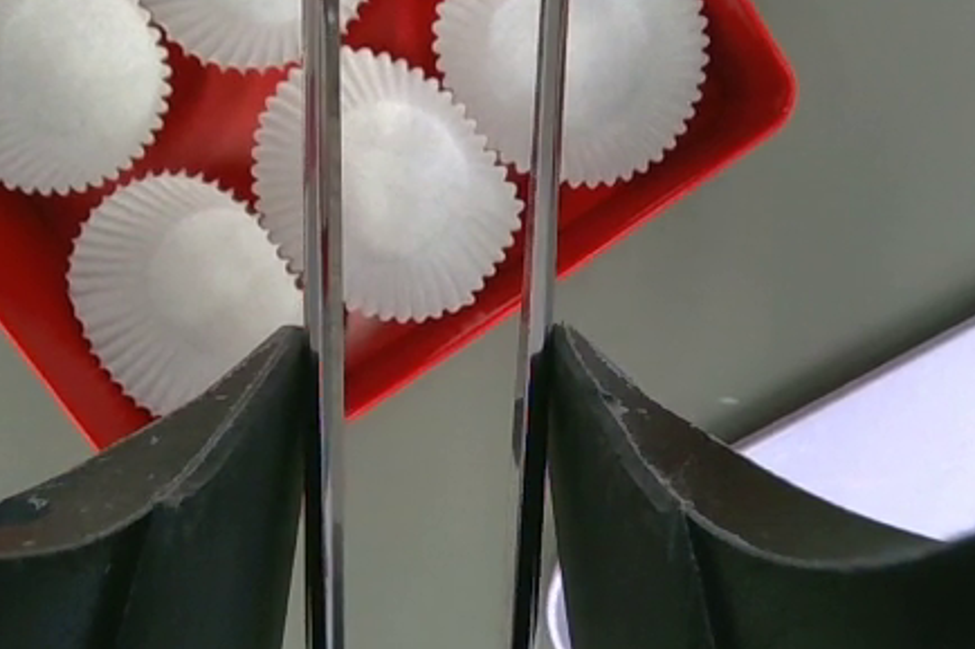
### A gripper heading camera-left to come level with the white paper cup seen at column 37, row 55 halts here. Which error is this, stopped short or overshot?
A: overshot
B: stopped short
B

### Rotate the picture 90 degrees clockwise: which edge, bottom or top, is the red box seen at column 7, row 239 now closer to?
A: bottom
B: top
B

